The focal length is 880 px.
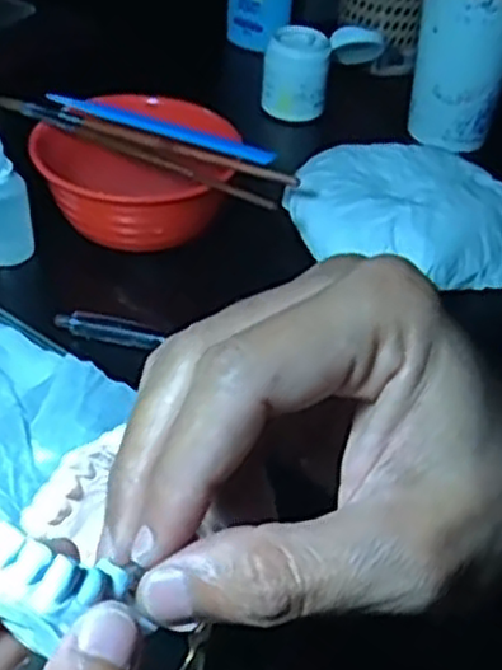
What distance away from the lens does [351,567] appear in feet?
0.618

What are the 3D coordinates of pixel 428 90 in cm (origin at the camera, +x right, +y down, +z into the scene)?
(11.8, -16.0, 59.7)

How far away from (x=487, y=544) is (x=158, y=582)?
0.076m

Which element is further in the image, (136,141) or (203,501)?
(136,141)

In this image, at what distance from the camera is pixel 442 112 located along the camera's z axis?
0.598 metres

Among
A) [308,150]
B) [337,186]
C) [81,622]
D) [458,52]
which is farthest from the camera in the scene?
[308,150]

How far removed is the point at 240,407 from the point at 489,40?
1.456 feet

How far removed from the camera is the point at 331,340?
198 millimetres

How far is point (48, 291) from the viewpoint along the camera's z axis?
1.763ft

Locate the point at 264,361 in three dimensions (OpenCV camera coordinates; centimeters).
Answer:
(0.3, 0.6, 19.1)

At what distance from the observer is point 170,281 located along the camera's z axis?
52.9 cm

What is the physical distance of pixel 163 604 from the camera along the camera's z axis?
0.194 meters

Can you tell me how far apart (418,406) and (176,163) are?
11.72 inches

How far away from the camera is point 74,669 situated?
0.572 feet

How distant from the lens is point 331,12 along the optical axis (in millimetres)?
714

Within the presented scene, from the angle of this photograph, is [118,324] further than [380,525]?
Yes

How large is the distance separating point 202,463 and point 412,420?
0.050 m

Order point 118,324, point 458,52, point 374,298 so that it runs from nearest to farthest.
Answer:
point 374,298 → point 118,324 → point 458,52

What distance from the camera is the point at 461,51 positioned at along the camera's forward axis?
1.873 feet

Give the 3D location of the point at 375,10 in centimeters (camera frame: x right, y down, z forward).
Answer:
(9.3, -23.8, 67.5)

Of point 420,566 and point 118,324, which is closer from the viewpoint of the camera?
point 420,566

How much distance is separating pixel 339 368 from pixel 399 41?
54.4cm

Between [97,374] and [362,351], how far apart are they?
0.208 metres
